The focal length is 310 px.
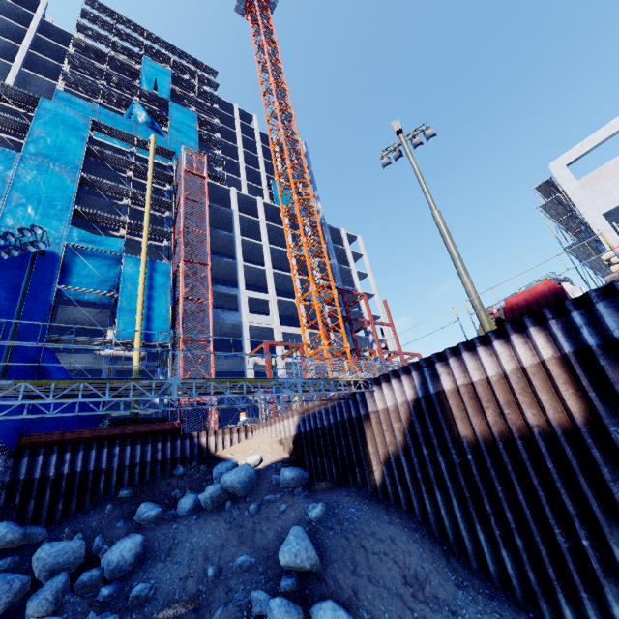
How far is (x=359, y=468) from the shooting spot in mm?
12727

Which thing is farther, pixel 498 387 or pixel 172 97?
pixel 172 97

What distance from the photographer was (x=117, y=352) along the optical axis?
82.1 ft

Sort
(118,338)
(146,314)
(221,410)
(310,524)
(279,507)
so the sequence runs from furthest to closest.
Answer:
(221,410) → (146,314) → (118,338) → (279,507) → (310,524)

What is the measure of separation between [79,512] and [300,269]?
37877 mm

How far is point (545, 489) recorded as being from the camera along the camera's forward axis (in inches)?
307

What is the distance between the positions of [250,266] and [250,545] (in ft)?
101

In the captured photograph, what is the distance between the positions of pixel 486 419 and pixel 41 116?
4110 cm

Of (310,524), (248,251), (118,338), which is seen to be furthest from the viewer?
(248,251)

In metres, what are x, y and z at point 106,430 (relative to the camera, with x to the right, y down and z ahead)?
(-10.55, 6.32, 16.11)

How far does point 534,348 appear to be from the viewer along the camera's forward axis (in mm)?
8422

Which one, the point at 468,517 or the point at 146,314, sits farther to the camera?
the point at 146,314

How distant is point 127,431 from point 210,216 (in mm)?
30205

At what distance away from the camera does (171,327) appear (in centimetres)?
2814

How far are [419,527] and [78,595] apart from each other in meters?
10.9

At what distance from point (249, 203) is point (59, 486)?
126ft

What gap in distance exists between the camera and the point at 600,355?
7.25 meters

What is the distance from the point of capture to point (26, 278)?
55.3ft

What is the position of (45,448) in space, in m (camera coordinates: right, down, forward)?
(-12.27, 6.46, 14.41)

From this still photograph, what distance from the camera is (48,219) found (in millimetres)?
24719

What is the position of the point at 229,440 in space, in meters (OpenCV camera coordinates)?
(-4.96, 8.14, 19.23)

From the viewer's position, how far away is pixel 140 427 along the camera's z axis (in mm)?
17016

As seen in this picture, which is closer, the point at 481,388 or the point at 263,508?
the point at 481,388
